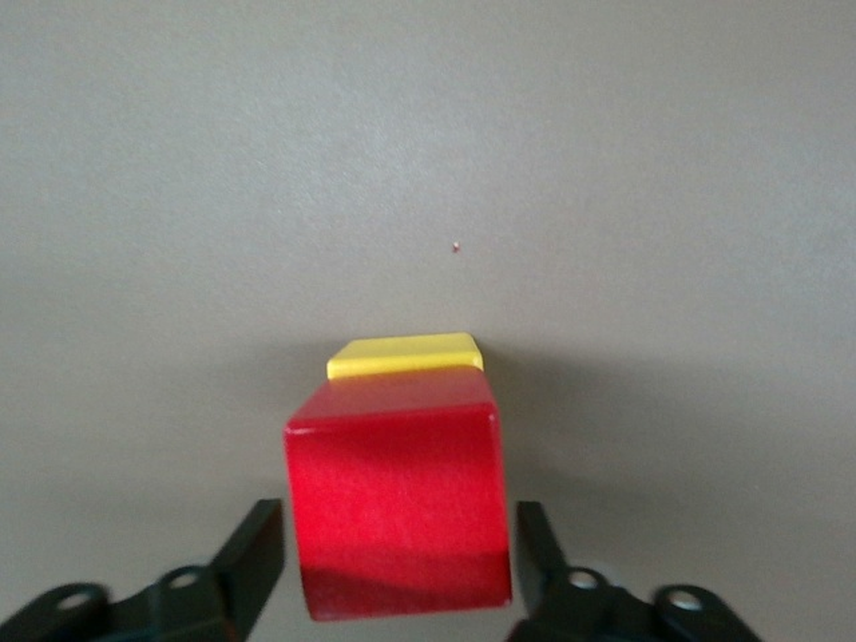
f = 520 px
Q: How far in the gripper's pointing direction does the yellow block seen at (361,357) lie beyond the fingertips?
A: Along the tool axis, the yellow block seen at (361,357) sits beyond the tool tip by 1.1 centimetres.
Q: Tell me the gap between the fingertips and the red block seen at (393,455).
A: The straight-line distance between the gripper tips and the red block seen at (393,455) is 5.3 centimetres.
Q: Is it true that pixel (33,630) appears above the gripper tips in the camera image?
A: Nope.
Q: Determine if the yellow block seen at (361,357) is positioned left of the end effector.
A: yep
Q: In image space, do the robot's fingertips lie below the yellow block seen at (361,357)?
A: Yep.
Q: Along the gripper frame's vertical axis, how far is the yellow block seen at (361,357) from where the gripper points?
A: In gripper coordinates, the vertical correction needed to align with the yellow block seen at (361,357) is 5.1 centimetres up.
